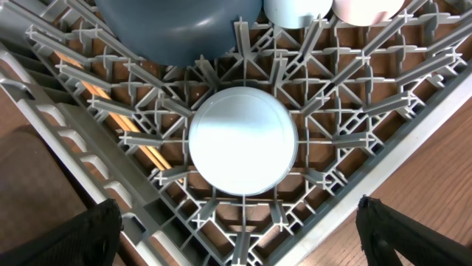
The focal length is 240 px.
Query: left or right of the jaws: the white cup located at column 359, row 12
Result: Right for the white cup located at column 359, row 12.
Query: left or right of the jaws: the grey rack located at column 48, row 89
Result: Left for the grey rack located at column 48, row 89.
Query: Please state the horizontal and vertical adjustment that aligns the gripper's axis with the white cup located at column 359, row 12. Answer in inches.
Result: Go 5.1 in right and 3.2 in up.
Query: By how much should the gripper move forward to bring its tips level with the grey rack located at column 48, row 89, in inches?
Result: 8.5 in from the fingertips.
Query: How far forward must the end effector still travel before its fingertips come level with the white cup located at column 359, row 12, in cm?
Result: Around 20.5 cm to go.
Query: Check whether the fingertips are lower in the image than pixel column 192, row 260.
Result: No.
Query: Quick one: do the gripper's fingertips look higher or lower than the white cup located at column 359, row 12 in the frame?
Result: In the frame, the gripper's fingertips appear lower than the white cup located at column 359, row 12.
